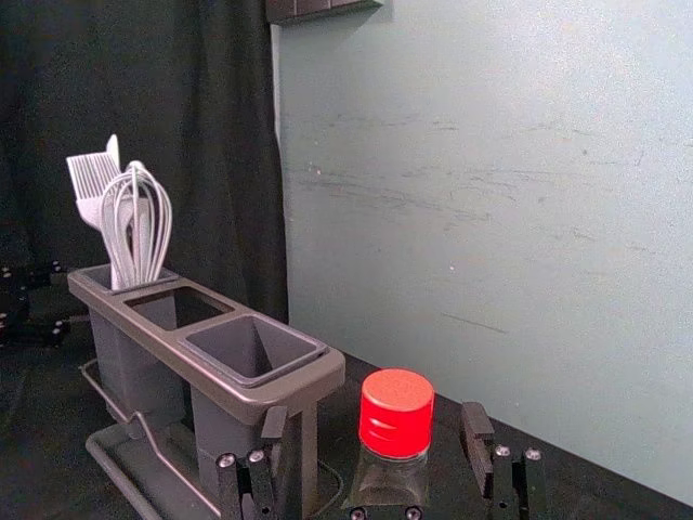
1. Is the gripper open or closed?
The gripper is open.
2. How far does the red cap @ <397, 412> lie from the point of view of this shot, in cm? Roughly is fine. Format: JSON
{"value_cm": 16}
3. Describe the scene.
A grey utensil holder with a whisk and a brush stands on a dark surface, next to a clear bottle with a red cap. The gripper's two black fingers are at the bottom, on either side of the bottle. Behind are a black curtain and a scuffed, pale wall.
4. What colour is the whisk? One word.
White
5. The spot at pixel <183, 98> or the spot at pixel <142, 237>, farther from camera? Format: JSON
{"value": "spot at pixel <183, 98>"}
